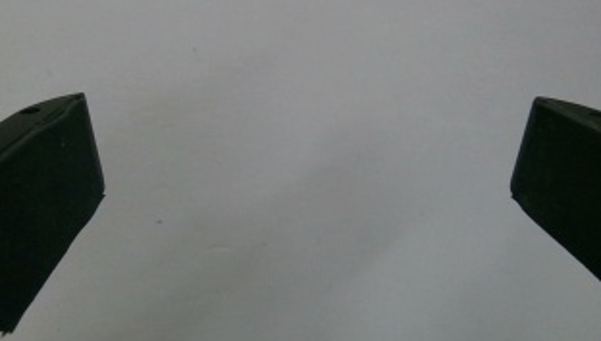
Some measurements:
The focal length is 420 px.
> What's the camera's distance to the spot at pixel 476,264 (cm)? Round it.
17 cm
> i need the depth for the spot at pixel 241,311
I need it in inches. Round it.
6 in
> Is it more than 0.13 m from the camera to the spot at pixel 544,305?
yes
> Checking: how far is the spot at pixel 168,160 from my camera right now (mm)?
172 mm
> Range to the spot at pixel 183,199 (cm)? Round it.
17 cm
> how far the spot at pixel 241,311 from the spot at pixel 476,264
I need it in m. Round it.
0.09 m
